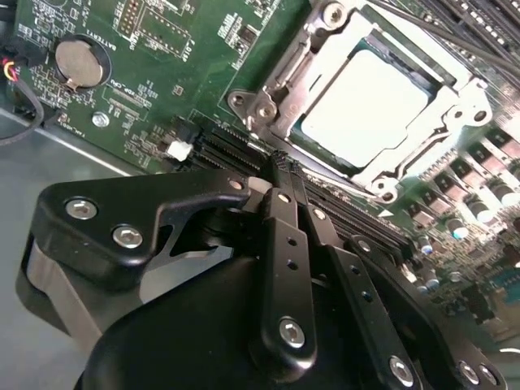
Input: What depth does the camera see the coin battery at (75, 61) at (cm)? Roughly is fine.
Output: 14 cm
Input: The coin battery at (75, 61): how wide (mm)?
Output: 23 mm
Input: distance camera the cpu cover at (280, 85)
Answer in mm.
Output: 136 mm
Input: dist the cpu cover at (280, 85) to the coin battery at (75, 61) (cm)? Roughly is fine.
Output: 9 cm
